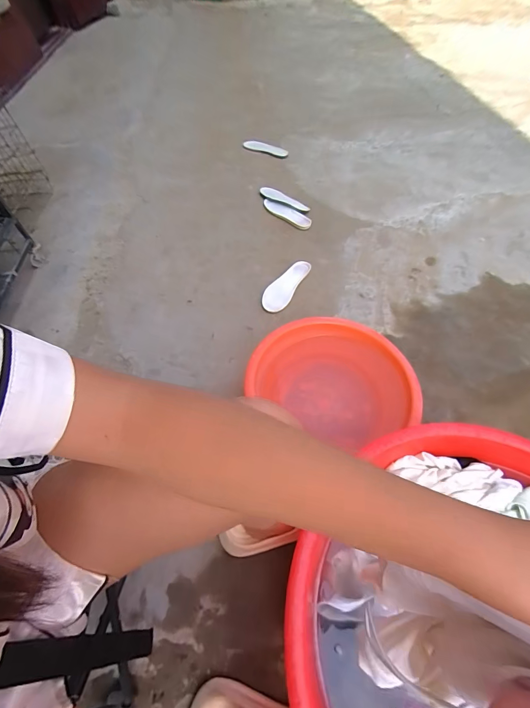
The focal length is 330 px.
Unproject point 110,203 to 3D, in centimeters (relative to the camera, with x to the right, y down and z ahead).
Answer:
(-63.9, -62.0, 135.2)

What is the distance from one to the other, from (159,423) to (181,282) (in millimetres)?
898

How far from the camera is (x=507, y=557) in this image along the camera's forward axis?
128 millimetres

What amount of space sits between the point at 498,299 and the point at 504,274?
0.127m

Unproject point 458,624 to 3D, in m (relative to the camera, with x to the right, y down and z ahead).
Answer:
(0.113, 0.158, 0.191)

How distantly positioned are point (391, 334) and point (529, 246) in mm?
673

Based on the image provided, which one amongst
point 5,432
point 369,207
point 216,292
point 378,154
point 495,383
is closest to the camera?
point 5,432

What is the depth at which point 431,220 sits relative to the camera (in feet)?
4.023

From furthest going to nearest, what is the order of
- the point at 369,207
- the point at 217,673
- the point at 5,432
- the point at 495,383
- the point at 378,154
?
1. the point at 378,154
2. the point at 369,207
3. the point at 495,383
4. the point at 217,673
5. the point at 5,432

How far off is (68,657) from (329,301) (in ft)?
2.887

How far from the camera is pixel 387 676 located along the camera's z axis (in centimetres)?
28.7

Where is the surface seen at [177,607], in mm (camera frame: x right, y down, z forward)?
(-151, 436, 562)

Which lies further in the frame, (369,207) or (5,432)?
(369,207)

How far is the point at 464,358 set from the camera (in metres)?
0.871

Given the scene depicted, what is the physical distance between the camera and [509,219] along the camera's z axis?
1.214 metres

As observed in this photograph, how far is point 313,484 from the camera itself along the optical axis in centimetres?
16.1

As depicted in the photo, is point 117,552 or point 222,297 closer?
point 117,552

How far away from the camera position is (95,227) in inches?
47.76

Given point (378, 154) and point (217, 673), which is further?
point (378, 154)

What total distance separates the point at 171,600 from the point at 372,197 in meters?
1.451

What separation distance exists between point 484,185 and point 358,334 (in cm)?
109.8

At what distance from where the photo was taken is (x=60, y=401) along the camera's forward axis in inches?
6.99

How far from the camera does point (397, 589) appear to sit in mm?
247
